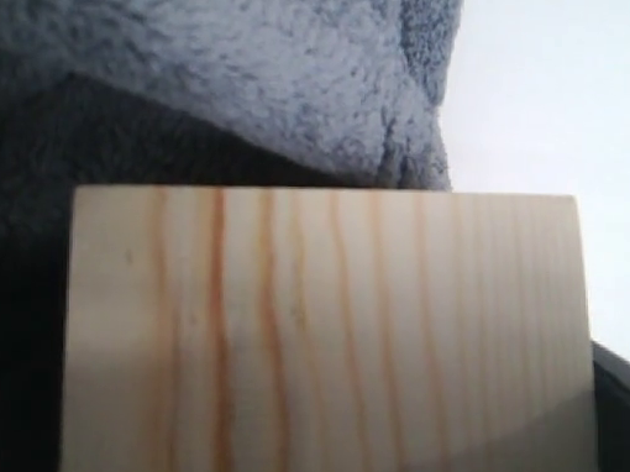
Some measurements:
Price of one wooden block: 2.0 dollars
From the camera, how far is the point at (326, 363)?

8.6 cm

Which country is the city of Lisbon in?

Portugal

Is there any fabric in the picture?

Yes, there is.

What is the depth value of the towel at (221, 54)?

8.6 cm

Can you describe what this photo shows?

A pale piece of wood with orange-brown grain lines fills much of the lower part of the view, seen very close up. Behind it is a fuzzy grey fabric with dark shadowed folds, and a plain white area is visible on the right.

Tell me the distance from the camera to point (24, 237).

10.9 cm

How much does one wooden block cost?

2.0 dollars

